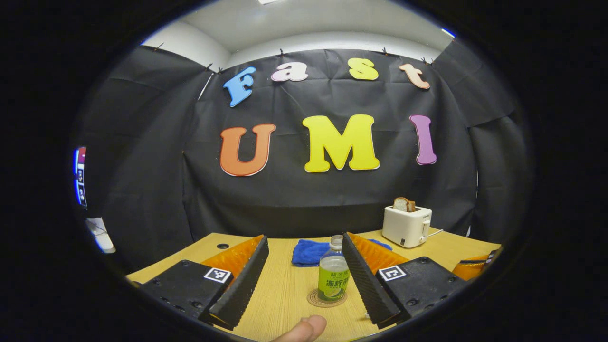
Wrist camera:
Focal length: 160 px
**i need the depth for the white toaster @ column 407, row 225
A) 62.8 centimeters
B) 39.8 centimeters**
B

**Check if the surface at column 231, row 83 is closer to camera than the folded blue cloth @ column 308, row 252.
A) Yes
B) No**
B

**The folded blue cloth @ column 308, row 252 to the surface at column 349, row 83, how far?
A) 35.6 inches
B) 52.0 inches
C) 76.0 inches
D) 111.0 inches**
A

